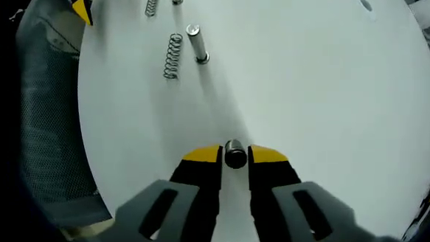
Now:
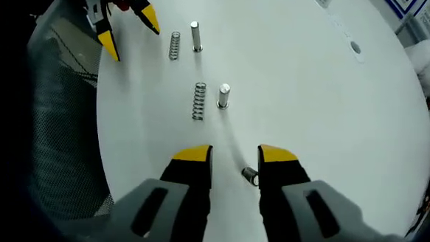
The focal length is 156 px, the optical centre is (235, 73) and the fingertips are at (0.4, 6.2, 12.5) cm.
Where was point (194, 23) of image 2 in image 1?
out of view
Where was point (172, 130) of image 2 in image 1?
[144, 93]
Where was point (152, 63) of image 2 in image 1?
[129, 24]
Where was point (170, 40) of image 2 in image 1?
out of view
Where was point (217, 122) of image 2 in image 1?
[195, 80]
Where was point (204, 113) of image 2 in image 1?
[179, 70]
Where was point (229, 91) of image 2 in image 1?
[199, 32]
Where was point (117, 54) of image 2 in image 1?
[90, 19]
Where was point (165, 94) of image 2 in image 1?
[139, 53]
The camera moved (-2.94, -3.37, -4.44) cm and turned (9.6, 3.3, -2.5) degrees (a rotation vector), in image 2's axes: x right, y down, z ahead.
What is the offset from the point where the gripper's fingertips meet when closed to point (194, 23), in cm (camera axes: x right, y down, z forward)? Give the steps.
Same point in image 1: out of view, so can't triangulate
Estimated depth ≈ 20.6 cm
Right of the camera ≈ -5.8 cm
Down from the camera ≈ -7.0 cm
Offset = (right, down, depth) - fingertips = (-5.8, -7.0, 20.6) - (0.4, 6.2, 12.5) = (-6.2, -13.2, 8.1) cm
Between the fingers? no
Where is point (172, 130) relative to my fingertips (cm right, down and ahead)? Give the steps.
Same point in image 1: (144, 93)
Lens distortion: too large to triangulate
Estimated depth ≈ 19.0 cm
Right of the camera ≈ -8.6 cm
Down from the camera ≈ 7.8 cm
Offset = (right, down, depth) - fingertips = (-8.6, 7.8, 19.0) - (0.4, 6.2, 12.5) = (-9.0, 1.6, 6.5) cm
Between the fingers? no
